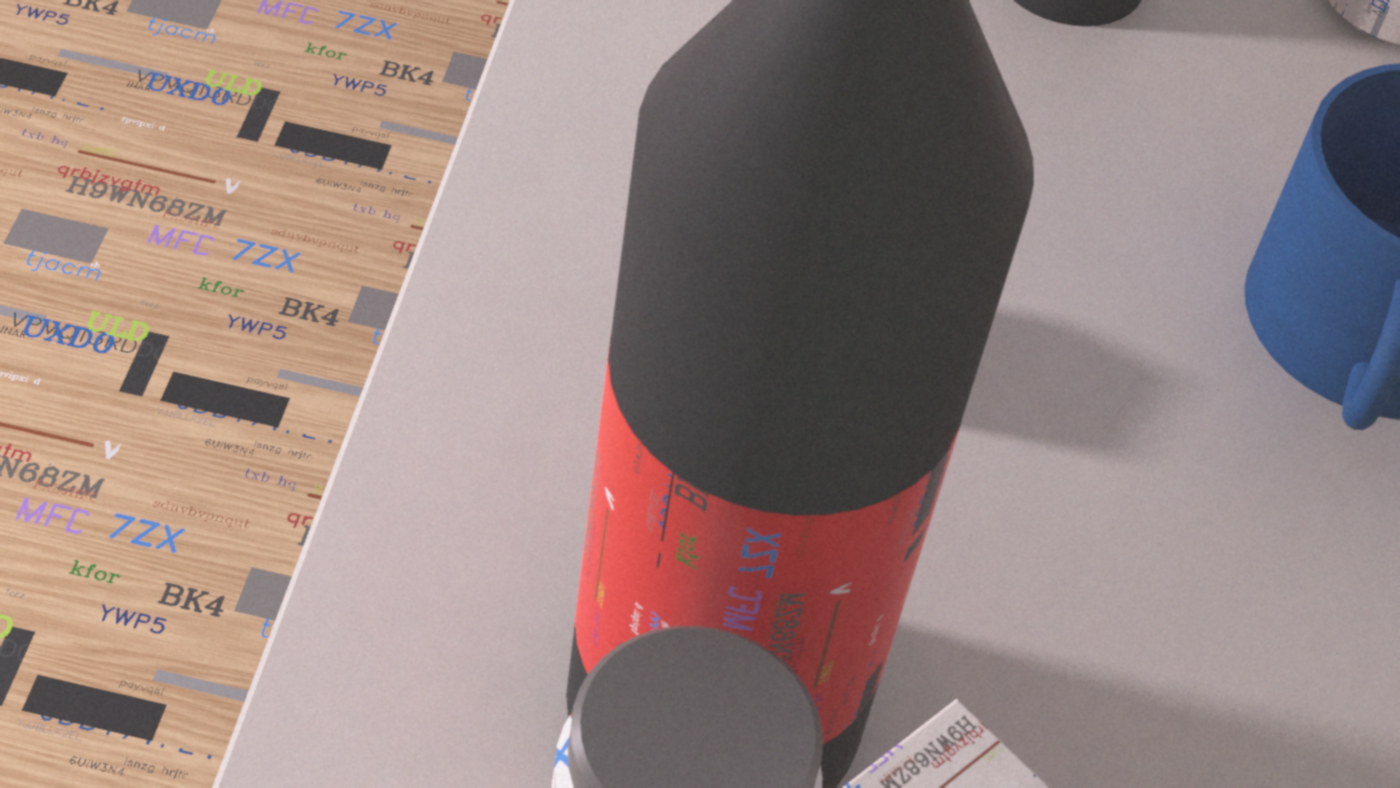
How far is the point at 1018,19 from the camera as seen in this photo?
0.91 meters

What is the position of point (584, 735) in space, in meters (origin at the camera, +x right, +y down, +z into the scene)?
(-0.026, 0.077, 0.540)

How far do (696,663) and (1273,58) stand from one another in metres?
0.46

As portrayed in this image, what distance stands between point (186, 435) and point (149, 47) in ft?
1.15

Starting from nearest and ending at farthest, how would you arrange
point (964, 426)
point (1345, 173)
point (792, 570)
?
point (792, 570)
point (964, 426)
point (1345, 173)

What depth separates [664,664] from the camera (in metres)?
0.55

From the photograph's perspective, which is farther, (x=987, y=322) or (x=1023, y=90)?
(x=1023, y=90)

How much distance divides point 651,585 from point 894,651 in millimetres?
146

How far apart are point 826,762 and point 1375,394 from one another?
21.6cm

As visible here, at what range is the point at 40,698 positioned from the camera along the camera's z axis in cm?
137.9

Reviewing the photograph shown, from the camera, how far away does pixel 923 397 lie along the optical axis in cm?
53.8

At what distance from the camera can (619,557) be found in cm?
60.8

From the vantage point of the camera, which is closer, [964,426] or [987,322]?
[987,322]

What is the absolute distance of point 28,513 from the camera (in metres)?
1.46

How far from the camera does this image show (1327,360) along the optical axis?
31.37 inches

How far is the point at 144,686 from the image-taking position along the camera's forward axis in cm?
139.1

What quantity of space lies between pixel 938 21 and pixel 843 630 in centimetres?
18.4

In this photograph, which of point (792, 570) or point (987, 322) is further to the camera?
point (792, 570)

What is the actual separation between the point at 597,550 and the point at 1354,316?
29.1 cm

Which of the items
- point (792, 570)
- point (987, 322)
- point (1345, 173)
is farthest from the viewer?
point (1345, 173)

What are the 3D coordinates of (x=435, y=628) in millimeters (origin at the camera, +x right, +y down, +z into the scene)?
(-78, 69, 713)

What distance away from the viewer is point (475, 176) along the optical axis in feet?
2.72

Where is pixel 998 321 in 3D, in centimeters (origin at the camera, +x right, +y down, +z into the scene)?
(10.1, -2.4, 81.4)
